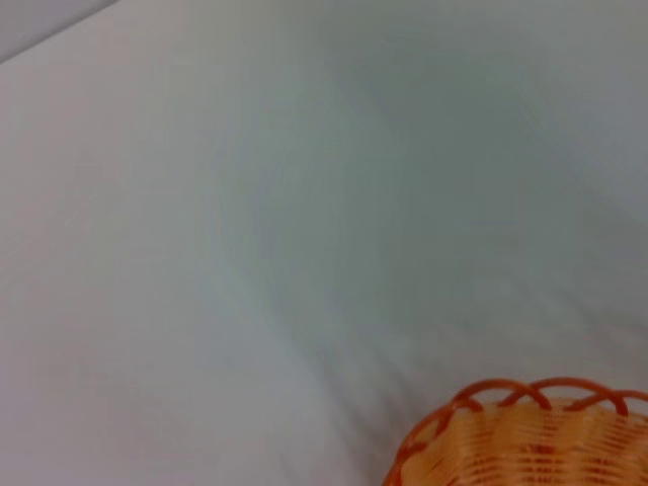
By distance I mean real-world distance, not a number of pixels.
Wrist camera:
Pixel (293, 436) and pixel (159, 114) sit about 6.8 inches from each other.
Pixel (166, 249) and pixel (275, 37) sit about 5.2 inches from each other.
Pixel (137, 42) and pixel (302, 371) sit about 7.6 inches from each other.
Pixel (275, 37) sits 13.3 inches from the camera.
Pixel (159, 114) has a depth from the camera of 12.5 inches.
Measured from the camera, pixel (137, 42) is 13.0 inches away.
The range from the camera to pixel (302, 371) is 11.0 inches.
